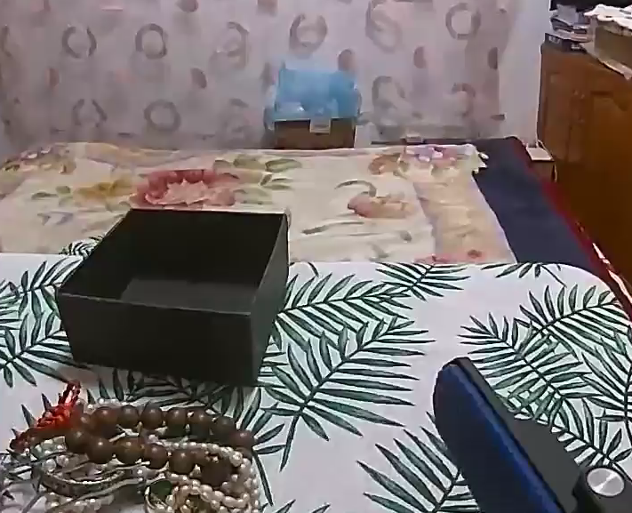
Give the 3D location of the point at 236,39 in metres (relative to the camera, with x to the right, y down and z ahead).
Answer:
(-0.299, -0.869, 2.064)

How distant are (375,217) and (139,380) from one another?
91.3 cm

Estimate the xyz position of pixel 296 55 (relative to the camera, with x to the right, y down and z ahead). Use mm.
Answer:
(-62, -808, 2117)

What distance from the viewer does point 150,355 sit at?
0.329m

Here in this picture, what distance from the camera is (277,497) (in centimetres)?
26.1

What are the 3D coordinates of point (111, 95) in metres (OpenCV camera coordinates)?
(-0.852, -0.680, 2.129)

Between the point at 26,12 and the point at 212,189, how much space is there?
4.659ft

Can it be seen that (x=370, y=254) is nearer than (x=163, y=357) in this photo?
No

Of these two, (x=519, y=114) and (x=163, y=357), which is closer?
(x=163, y=357)

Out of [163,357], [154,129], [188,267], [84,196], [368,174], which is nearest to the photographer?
[163,357]

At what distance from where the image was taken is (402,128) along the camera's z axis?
2.235 meters

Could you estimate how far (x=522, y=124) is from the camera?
225.1 cm

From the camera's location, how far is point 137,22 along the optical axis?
199.1cm

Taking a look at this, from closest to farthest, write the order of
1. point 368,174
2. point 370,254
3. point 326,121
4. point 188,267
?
point 188,267 < point 370,254 < point 368,174 < point 326,121

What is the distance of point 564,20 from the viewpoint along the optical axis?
194.0 centimetres

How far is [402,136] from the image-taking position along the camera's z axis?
2.247 metres

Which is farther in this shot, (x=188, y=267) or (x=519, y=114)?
(x=519, y=114)

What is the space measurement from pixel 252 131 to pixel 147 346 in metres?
2.004

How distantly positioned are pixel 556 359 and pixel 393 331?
119 millimetres

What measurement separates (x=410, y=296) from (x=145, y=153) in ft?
4.194

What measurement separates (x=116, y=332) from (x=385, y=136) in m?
2.047

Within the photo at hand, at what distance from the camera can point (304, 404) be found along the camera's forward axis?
0.321 metres

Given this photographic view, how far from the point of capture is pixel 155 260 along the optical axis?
43.0 cm
